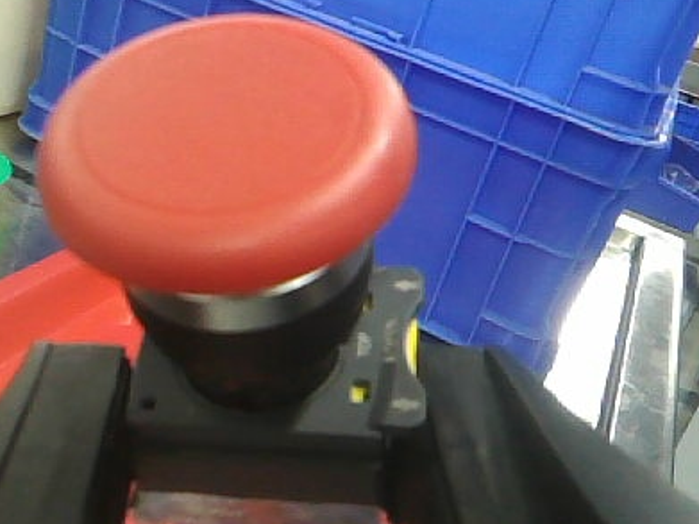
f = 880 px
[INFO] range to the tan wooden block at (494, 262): Not visible.
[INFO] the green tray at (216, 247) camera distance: Not visible.
[INFO] the red button at (227, 149) camera distance: 81 millimeters.
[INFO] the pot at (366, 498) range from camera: Not visible.
